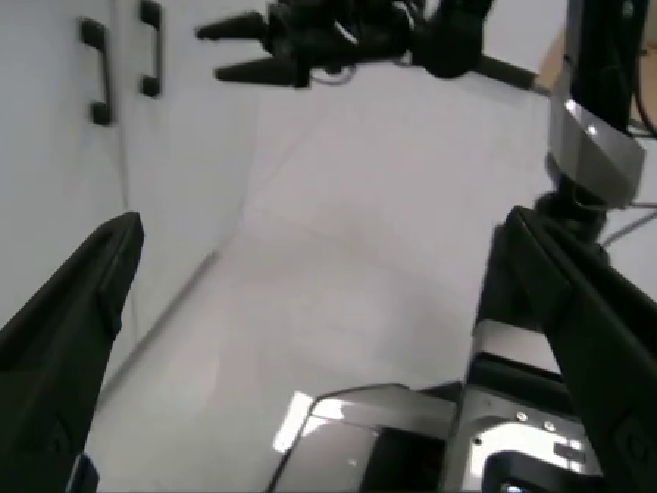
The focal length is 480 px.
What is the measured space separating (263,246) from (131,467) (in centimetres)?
58.9

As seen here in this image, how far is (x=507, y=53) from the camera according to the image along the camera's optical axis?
206.7 cm

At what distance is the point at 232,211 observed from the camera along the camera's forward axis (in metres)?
0.987

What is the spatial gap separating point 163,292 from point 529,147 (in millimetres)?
1552

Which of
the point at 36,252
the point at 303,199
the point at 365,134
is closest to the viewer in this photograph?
the point at 36,252

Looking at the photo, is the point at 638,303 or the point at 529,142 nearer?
the point at 638,303

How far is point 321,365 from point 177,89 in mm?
615

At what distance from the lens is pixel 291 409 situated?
0.899 metres

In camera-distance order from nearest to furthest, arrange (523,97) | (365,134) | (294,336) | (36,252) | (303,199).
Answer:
(36,252)
(294,336)
(303,199)
(365,134)
(523,97)

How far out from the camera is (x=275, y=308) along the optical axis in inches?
41.84

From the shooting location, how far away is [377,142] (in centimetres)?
165.8

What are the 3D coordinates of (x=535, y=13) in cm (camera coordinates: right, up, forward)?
(82.0, 92.6, 195.9)

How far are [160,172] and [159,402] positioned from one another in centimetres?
44.8

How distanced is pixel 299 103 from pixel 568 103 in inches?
53.45

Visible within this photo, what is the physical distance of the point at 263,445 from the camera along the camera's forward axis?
0.836 m

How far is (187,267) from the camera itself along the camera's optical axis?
0.857 m

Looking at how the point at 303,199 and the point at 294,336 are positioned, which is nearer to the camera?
the point at 294,336

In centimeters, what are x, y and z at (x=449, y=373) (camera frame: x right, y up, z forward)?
(25.9, -27.4, 104.9)

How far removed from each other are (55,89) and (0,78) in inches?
2.34

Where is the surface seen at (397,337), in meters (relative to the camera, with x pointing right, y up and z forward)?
(0.152, -0.204, 1.081)

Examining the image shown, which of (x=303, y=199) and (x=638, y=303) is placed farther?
(x=303, y=199)

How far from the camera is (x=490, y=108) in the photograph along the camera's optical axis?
2045 millimetres

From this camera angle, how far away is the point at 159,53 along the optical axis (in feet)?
1.741
